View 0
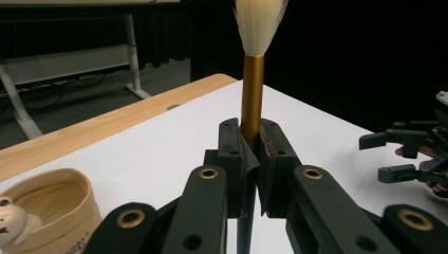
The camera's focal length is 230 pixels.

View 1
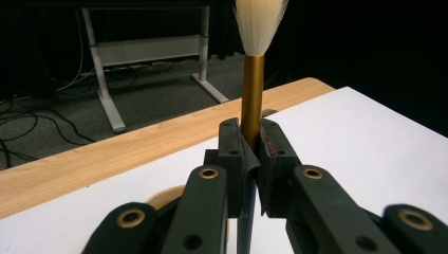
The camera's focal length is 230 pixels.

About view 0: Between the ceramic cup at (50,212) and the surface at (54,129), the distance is 142.8 cm.
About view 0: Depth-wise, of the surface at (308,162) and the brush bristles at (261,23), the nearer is the brush bristles at (261,23).
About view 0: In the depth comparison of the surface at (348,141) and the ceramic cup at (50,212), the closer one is the ceramic cup at (50,212).
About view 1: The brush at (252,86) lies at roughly 9.2 cm from the camera.
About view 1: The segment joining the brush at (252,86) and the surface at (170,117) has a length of 144.8 cm.
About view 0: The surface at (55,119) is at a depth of 145.1 cm.
